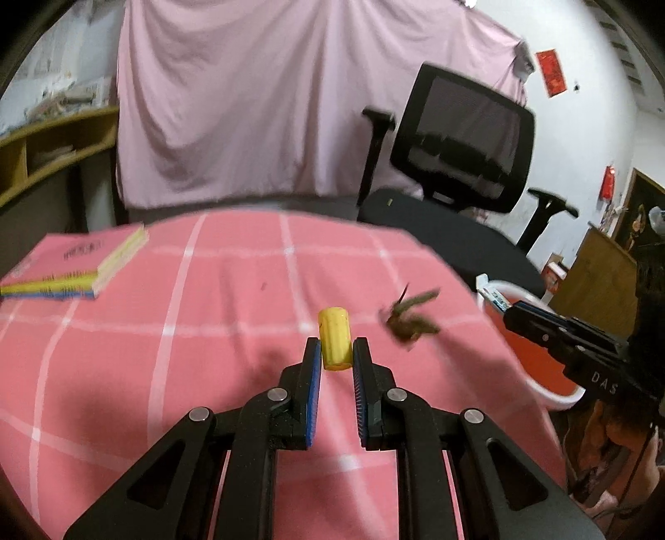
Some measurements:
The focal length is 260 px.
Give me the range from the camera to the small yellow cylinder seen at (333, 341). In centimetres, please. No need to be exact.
12 centimetres.
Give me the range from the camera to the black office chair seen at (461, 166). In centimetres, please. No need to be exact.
71 centimetres.
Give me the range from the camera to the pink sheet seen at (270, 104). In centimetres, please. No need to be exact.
74 centimetres.
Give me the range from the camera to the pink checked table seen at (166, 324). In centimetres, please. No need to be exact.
16 centimetres.
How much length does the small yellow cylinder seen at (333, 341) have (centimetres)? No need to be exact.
3 centimetres.
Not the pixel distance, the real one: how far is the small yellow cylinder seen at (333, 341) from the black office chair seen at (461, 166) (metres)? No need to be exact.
0.83 metres.
